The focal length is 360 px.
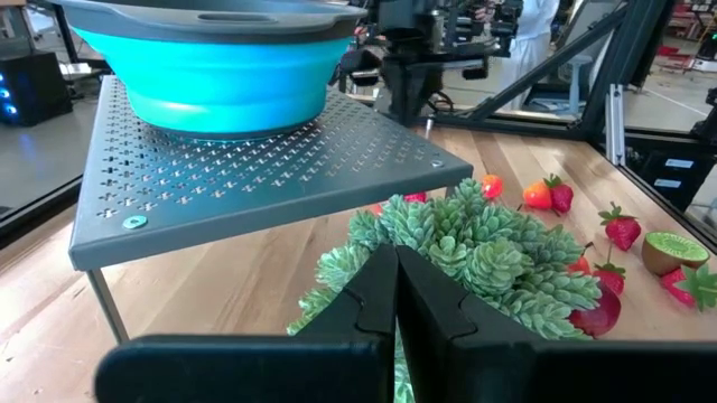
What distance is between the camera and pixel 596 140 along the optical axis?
2.505 ft

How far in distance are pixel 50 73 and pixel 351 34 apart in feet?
13.528

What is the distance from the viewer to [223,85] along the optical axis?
217 mm

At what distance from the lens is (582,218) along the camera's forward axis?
485 millimetres

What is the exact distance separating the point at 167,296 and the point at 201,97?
19.4 centimetres

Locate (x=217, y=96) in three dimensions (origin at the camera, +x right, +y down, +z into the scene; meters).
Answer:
(-0.088, -0.067, 0.223)

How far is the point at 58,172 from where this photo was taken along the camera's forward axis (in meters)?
2.381

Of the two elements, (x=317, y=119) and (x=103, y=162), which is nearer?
(x=103, y=162)

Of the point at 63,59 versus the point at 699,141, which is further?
the point at 63,59

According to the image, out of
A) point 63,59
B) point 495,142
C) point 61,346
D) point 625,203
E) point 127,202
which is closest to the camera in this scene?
point 127,202

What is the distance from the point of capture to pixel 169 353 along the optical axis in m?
0.034

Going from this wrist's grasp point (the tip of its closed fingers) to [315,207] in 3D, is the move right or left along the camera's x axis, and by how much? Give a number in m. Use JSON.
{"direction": "left", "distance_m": 0.035}

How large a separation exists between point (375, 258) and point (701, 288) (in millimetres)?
408

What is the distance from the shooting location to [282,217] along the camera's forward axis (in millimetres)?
196

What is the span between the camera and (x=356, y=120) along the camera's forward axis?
12.59 inches

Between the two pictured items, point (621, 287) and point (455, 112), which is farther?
point (455, 112)

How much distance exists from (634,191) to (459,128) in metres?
0.349

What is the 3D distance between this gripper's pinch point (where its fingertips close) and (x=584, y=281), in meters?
0.111

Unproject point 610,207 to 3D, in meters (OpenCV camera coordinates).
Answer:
(0.362, 0.003, 0.522)

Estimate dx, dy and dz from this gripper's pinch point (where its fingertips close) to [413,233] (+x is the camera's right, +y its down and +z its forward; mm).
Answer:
(16, -5, 69)

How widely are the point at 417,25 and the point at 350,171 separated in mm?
288

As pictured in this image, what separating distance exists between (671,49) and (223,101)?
5379mm

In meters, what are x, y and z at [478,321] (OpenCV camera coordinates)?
(0.020, 0.020, 0.063)

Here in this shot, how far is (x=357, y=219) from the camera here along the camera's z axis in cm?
22.0

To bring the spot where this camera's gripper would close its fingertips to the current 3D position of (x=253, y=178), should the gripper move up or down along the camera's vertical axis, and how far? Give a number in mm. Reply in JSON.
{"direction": "up", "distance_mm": 35}

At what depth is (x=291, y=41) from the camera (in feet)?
0.671

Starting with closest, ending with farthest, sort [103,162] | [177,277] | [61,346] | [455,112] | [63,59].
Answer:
[103,162]
[61,346]
[177,277]
[455,112]
[63,59]
